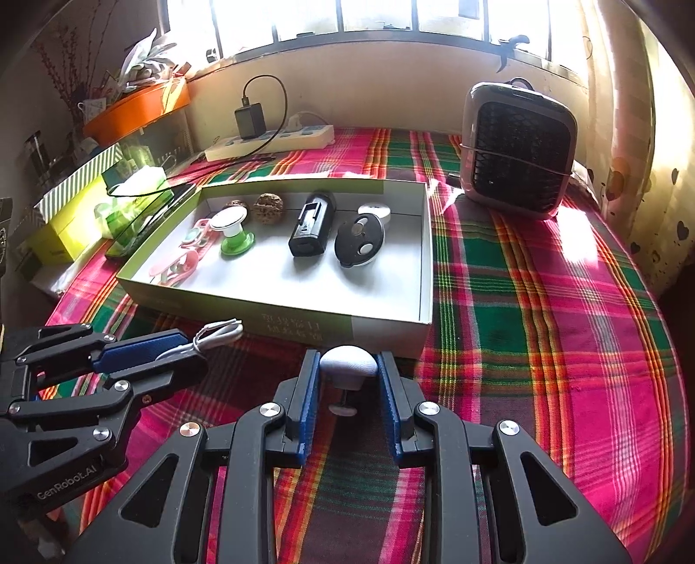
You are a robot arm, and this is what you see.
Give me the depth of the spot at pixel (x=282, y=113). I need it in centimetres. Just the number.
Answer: 46.2
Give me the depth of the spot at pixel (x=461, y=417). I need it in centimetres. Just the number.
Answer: 11.8
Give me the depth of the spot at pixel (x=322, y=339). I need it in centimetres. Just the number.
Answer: 14.3
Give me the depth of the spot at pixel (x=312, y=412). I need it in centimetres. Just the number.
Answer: 8.6
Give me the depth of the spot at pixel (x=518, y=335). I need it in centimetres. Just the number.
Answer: 14.4
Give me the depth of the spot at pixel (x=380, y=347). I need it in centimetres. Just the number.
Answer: 13.6
